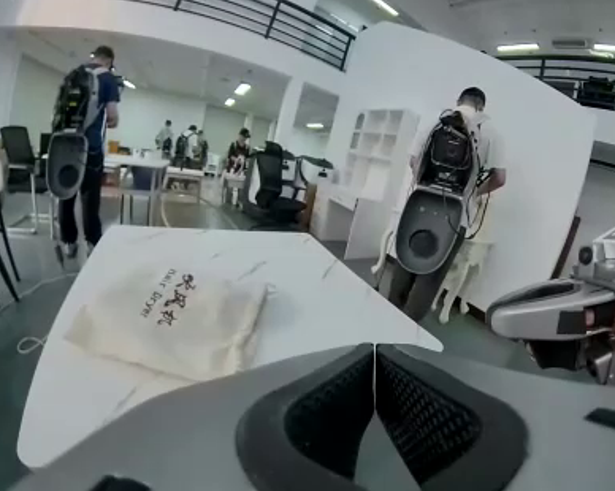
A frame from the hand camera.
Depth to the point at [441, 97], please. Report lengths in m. 2.17
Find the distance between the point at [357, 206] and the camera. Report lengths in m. 2.64
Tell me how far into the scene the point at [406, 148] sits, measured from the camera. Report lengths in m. 2.62
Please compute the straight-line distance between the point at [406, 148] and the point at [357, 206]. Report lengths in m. 1.00
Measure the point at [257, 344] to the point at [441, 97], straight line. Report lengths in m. 3.04
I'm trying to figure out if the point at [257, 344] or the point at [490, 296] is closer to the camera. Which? point at [257, 344]
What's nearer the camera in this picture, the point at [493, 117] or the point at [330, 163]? point at [493, 117]
